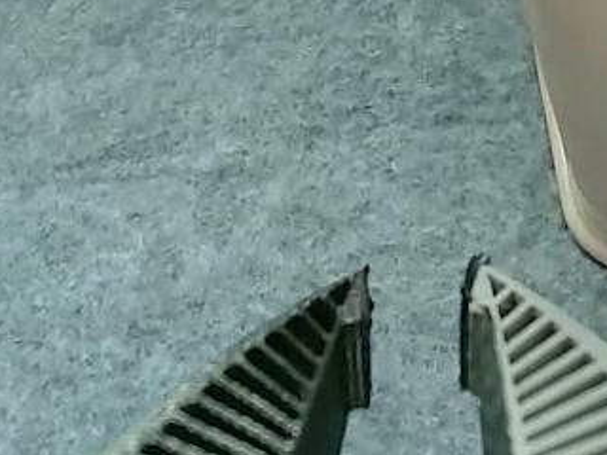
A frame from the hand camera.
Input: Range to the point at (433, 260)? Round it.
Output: 0.19 meters.
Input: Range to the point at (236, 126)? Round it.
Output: 0.23 meters.
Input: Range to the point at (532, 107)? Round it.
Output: 0.20 meters.
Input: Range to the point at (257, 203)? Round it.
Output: 0.22 meters.
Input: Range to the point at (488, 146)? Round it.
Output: 0.20 meters.
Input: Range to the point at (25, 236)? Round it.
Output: 0.24 meters.
